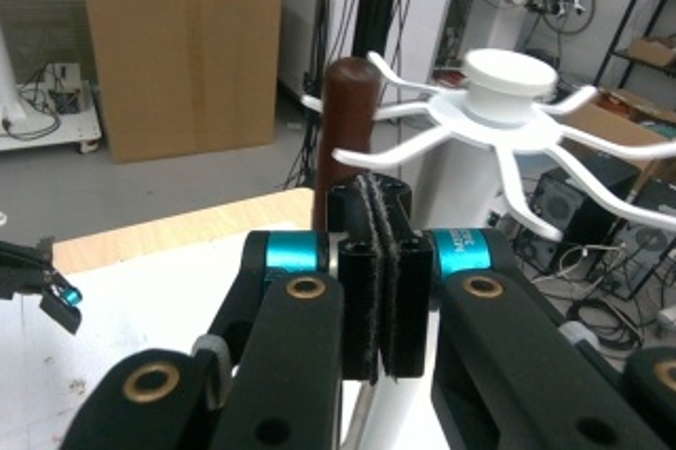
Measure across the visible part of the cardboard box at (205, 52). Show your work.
Physical size: about 72.2 cm
Opposite edges: (96, 52), (277, 52)
Apparent size = 277 - 96 = 181 px
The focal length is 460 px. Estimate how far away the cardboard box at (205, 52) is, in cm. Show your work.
Depth = focal length * physical size / apparent size = 460 * 72.2 / 181 = 183.5 cm
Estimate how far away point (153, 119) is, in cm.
193.1
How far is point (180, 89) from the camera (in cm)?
191.3
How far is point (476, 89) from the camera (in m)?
0.128
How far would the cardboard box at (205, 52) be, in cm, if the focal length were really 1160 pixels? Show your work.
Depth = focal length * physical size / apparent size = 1160 * 72.2 / 181 = 462.7 cm
